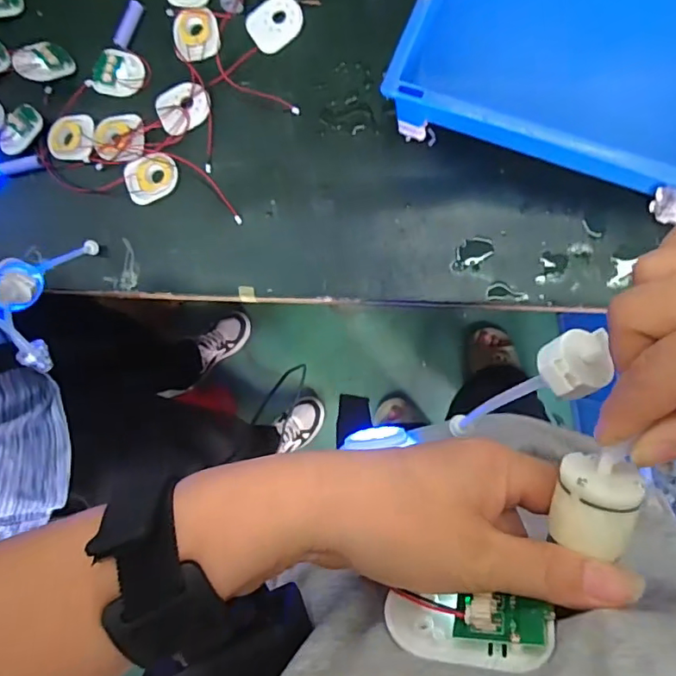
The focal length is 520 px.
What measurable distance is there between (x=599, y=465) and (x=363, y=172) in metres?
0.422

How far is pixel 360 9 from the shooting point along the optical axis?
546 millimetres

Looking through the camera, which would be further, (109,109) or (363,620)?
(109,109)

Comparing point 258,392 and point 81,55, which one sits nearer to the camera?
point 81,55

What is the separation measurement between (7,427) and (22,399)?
2.7 cm

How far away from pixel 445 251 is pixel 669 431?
373 millimetres

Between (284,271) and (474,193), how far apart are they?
0.209 meters

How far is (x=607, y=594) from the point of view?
0.546ft

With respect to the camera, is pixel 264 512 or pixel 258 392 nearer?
pixel 264 512

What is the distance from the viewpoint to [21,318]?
0.662 m

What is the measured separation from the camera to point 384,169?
0.534m

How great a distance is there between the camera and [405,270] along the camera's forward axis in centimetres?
52.6

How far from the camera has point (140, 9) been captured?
0.575m

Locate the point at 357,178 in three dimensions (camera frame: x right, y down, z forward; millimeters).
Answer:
(20, -165, 536)

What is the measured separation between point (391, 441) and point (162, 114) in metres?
0.433

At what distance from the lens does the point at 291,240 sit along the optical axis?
21.45 inches

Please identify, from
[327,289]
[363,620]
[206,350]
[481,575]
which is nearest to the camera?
[481,575]

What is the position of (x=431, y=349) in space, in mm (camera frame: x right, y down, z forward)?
(241, 30, 1334)

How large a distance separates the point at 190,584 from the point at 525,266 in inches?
17.26

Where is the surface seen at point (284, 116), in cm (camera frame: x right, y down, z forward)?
(-5.6, -23.4, 54.7)

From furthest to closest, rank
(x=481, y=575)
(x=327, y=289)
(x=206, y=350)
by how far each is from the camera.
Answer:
(x=206, y=350), (x=327, y=289), (x=481, y=575)

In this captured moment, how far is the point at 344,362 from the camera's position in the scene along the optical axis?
1.324 metres

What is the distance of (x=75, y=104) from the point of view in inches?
22.75
